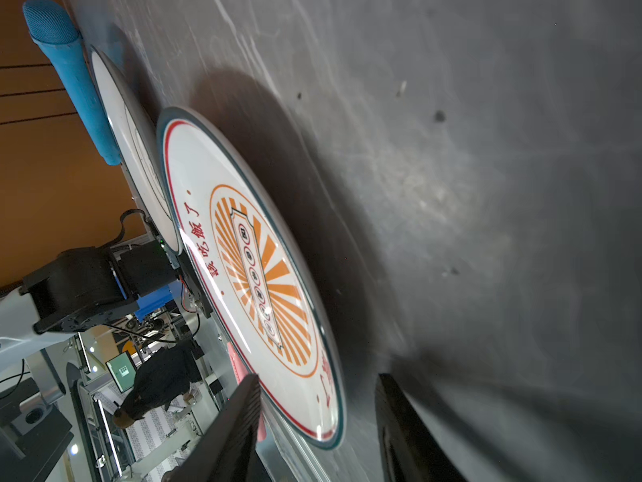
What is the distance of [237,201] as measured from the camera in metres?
0.131

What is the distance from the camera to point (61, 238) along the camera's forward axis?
22.36 inches

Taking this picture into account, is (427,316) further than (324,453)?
No

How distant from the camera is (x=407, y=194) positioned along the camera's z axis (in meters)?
0.065

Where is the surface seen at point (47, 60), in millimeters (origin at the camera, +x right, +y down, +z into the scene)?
(-425, -262, 405)

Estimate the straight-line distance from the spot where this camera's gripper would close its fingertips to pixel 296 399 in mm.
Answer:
78

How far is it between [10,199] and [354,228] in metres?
0.694

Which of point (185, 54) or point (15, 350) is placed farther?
point (15, 350)

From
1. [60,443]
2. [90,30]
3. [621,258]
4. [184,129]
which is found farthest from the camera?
[60,443]

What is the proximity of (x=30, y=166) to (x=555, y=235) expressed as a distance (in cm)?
70.5

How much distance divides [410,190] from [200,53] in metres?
0.111

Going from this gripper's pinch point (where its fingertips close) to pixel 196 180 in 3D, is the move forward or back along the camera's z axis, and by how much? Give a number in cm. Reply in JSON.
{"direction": "forward", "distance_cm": 6.2}

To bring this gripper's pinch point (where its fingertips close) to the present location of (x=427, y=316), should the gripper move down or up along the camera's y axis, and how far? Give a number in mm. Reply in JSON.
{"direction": "up", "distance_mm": 28}

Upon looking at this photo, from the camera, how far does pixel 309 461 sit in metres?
0.257

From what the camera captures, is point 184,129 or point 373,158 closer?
point 373,158

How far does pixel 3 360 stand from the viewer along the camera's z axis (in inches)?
11.39

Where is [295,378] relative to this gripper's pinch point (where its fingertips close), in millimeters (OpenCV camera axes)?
(-13, 29, 68)

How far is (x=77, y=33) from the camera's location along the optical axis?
328mm

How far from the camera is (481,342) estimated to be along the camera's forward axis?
0.066 metres

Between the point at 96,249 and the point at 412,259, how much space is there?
0.413 m

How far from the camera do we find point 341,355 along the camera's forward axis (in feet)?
0.402

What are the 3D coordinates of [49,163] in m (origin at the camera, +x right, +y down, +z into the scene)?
(-0.495, -0.132, 0.479)

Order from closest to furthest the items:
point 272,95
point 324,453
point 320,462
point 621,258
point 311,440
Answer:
point 621,258 < point 272,95 < point 311,440 < point 324,453 < point 320,462

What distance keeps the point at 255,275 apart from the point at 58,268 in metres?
0.307

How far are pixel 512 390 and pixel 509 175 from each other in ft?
0.156

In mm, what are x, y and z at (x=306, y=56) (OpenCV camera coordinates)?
(-4, -47, 72)

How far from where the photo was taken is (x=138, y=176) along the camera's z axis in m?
0.316
